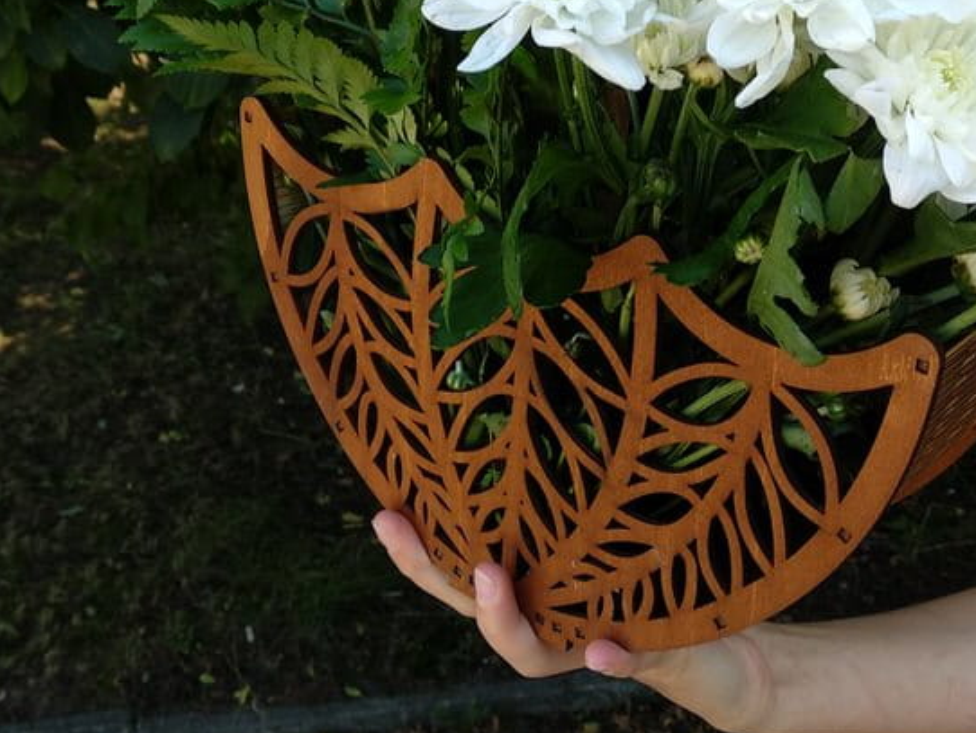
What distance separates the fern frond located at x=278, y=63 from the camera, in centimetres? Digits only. 73.3
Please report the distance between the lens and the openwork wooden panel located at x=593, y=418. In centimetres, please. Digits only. 74.9
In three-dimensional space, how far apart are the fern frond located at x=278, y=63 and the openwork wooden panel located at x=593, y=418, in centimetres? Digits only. 17.0
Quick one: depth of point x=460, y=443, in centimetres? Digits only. 79.6
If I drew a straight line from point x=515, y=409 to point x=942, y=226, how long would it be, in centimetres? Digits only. 17.8
